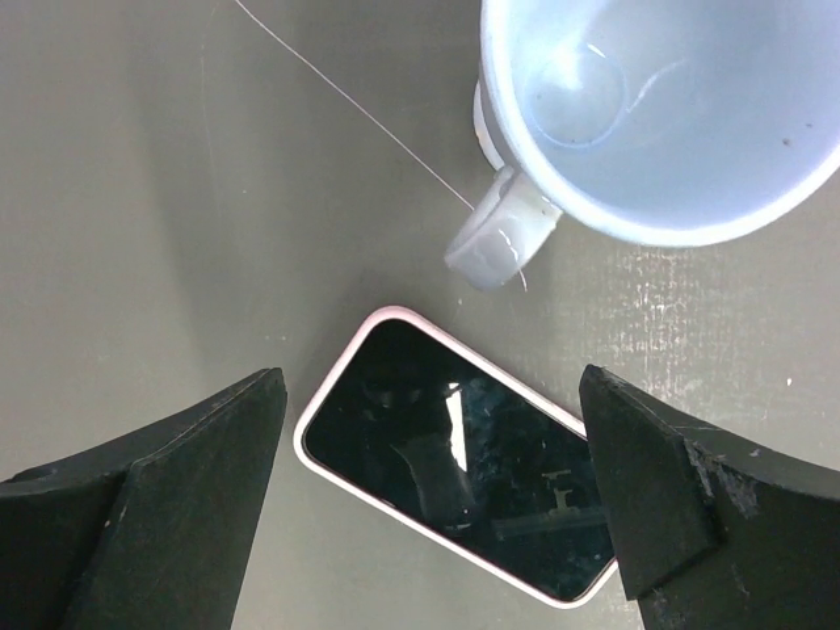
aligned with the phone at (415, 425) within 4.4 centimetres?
No
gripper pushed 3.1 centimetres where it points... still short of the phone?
No
